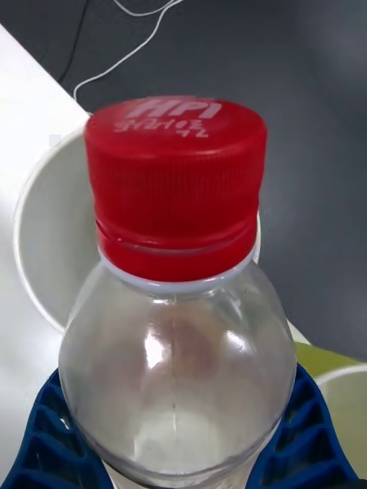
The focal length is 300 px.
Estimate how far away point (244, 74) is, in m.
1.291
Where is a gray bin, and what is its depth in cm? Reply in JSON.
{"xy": [42, 238], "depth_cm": 28.3}
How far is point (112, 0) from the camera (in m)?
1.336
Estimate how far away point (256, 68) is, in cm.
129.3
